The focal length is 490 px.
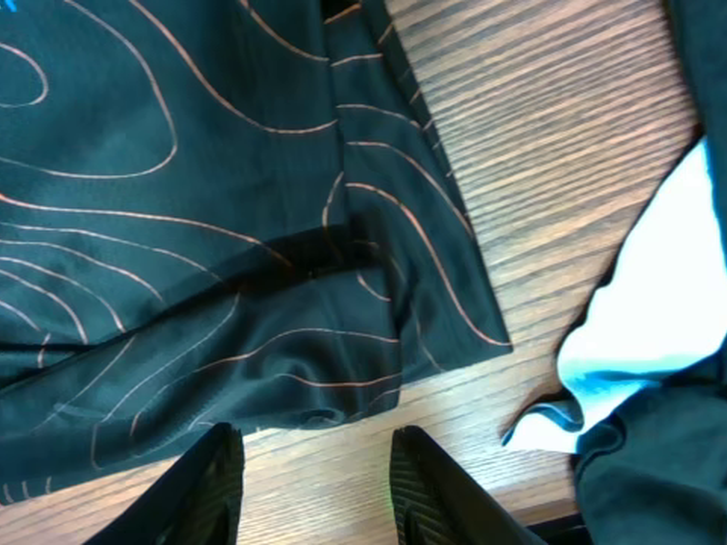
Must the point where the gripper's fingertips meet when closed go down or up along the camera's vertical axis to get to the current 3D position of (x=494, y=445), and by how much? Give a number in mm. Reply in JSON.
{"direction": "down", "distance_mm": 46}

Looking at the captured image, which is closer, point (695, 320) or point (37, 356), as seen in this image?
point (37, 356)

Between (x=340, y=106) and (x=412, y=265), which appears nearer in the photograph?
(x=340, y=106)

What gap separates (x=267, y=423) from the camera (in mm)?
176

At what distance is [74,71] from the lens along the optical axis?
114 mm

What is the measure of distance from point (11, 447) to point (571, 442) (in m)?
0.241

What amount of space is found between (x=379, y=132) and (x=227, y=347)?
83 millimetres

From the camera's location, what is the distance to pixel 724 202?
0.533 feet

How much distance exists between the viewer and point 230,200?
14.1cm

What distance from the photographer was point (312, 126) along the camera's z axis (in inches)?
5.10

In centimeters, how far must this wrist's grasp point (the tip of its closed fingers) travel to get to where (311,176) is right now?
7.6

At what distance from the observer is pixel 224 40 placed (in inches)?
4.56

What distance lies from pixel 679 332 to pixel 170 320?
0.618 feet

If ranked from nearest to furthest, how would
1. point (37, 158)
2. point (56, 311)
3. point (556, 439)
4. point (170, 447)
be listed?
point (37, 158) → point (56, 311) → point (170, 447) → point (556, 439)

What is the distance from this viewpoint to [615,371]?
206mm

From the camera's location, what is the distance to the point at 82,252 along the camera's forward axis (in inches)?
5.70

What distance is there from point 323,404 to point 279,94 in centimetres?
10.1

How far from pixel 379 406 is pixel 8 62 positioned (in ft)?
0.504

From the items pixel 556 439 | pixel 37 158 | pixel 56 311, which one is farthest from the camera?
pixel 556 439

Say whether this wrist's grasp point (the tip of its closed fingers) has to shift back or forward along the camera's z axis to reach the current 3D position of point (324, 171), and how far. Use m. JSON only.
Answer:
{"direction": "forward", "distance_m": 0.043}

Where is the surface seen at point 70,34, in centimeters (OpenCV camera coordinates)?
(-7.0, -5.7, 11.0)

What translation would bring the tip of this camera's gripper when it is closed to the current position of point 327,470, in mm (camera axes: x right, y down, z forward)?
(-7, 58, 136)

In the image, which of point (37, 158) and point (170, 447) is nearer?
point (37, 158)

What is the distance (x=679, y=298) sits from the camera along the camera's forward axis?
18.8cm

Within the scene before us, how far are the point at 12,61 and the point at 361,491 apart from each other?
226mm

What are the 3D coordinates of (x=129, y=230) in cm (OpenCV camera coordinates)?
(-7.1, -1.3, 14.3)

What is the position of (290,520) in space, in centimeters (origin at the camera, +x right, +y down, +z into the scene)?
(-3.9, 13.0, 25.4)
